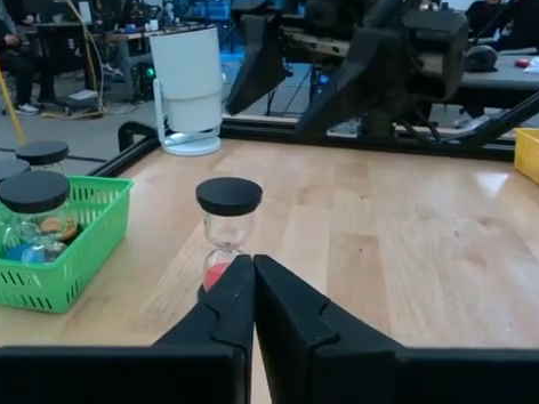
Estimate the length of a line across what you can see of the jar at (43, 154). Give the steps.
Real span ≈ 4.2 cm
Endpoints: (16, 151), (65, 158)
Span in the image = √((65 − 16)² + (158 − 151)²) = 49 px
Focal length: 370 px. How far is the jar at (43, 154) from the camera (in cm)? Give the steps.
Distance = focal length × real span ÷ span in the image = 370 × 4.2 ÷ 49 = 31.7 cm
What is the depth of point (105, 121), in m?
3.595
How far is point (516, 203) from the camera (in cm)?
44.2
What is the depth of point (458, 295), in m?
0.302
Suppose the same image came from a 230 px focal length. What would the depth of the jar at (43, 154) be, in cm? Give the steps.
Distance = focal length × real span ÷ span in the image = 230 × 4.2 ÷ 49 = 19.7 cm
